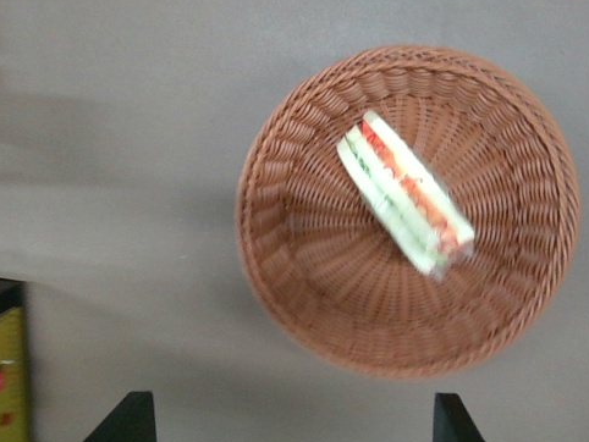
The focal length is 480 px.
camera proximity point column 54, row 365 vs point column 385, row 277: point column 385, row 277
pixel of the sandwich: column 405, row 193
point column 15, row 258 depth from viewpoint: 0.52 meters
round reddish-brown wicker basket (x, y): column 293, row 255
